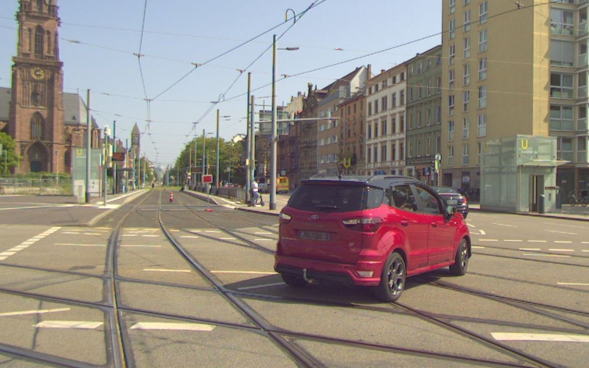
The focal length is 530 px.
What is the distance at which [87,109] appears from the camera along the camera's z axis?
3598 centimetres

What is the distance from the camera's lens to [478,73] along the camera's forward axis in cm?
5261

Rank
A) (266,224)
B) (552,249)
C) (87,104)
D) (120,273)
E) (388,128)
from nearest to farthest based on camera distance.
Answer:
(266,224), (120,273), (552,249), (87,104), (388,128)

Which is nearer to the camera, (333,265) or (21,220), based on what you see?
(333,265)

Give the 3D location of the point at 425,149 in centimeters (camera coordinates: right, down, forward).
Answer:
(1587, -402, 6360)

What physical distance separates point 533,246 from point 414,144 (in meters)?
54.5

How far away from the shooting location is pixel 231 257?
10.4 metres

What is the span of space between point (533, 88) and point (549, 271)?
4040cm

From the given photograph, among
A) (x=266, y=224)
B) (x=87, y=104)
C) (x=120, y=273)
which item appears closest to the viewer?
(x=266, y=224)

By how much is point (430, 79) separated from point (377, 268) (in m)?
58.8

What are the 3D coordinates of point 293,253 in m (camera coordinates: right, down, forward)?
(0.00, 0.81, 6.49)

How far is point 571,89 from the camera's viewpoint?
150 feet

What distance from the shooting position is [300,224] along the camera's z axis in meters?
6.47

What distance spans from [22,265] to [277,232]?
540 cm

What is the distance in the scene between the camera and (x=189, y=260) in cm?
1034

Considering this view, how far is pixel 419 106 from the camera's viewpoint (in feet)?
212

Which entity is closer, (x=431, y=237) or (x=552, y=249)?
(x=431, y=237)

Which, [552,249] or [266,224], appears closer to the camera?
[266,224]

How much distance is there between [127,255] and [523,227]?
12364 mm

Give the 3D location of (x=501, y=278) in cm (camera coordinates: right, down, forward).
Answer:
(328, 144, 829)

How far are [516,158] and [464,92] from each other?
26.9m

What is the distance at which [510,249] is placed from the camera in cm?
1193

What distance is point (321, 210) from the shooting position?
635 centimetres
